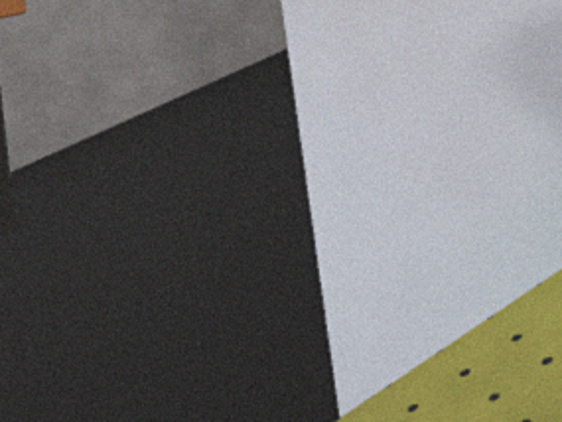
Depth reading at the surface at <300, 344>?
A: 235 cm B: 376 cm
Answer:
A
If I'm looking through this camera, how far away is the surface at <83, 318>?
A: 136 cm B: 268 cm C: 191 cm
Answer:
B
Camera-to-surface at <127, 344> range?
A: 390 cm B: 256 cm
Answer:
B
